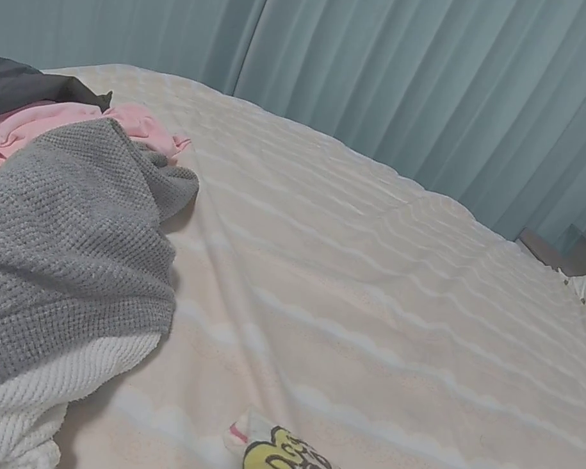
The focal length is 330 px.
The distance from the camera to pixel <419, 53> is 1.110 m.
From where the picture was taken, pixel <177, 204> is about 0.286 m away.
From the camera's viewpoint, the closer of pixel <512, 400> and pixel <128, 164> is pixel <128, 164>.
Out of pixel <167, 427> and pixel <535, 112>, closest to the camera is pixel <167, 427>.
